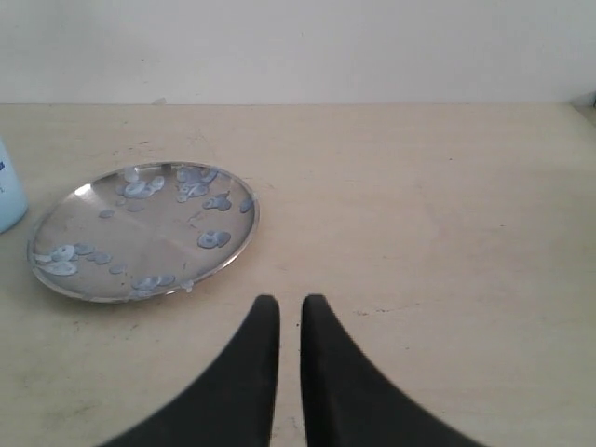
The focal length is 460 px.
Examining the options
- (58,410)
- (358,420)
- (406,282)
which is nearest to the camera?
(358,420)

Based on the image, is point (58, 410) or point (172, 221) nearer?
point (58, 410)

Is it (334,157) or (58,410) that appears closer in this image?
(58,410)

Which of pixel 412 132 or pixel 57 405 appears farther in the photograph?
pixel 412 132

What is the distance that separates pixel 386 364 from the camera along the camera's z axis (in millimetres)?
310

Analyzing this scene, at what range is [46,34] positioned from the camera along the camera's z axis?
62.3 centimetres

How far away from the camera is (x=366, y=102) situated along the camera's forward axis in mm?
672

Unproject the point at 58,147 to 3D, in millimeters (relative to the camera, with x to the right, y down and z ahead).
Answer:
(-301, -71, 585)

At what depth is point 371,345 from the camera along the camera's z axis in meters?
0.32

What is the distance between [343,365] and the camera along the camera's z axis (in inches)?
3.26

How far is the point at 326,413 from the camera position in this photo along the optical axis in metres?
0.07

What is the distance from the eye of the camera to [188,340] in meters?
0.33

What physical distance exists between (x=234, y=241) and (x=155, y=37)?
35.5 centimetres

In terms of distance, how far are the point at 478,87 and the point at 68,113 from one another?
0.59m

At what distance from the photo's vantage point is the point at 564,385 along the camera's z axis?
0.29 metres

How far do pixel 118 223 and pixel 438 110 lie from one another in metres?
0.45

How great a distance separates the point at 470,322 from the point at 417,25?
0.41 metres

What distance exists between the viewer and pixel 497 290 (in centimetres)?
36.4

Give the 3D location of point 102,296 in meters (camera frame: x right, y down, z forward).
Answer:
(-0.150, 0.072, 0.359)

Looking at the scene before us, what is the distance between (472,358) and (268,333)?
10.32 inches

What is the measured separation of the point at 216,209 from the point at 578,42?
51.9 cm

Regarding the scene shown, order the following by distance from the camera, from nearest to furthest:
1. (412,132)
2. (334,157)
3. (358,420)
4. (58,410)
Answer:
1. (358,420)
2. (58,410)
3. (334,157)
4. (412,132)

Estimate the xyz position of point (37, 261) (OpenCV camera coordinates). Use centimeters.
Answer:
(-21.7, 4.8, 38.9)
